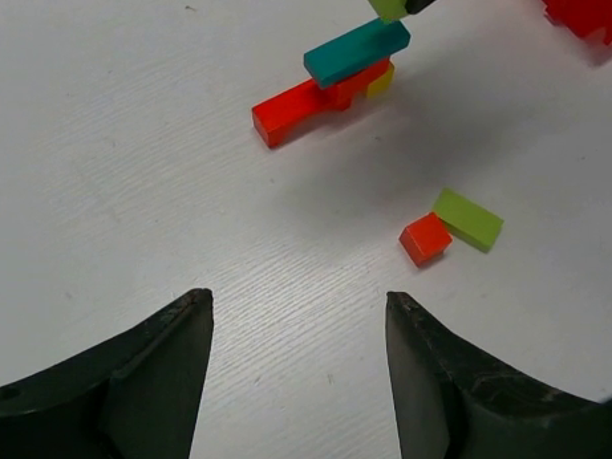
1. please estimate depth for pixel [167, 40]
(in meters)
0.440 m.
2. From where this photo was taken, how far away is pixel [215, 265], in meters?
0.374 m.
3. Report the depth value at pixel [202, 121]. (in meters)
0.414 m.
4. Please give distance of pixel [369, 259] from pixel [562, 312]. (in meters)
0.143 m.
